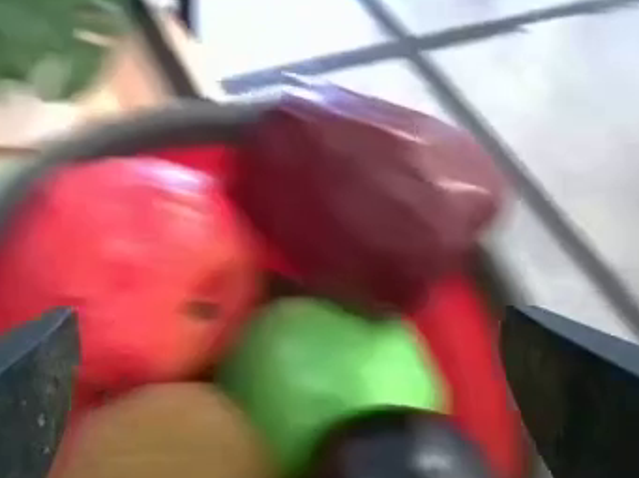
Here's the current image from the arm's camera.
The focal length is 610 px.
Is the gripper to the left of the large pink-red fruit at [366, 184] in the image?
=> Yes.
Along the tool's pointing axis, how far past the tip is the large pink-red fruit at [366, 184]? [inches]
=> That'd be 2.7 in.
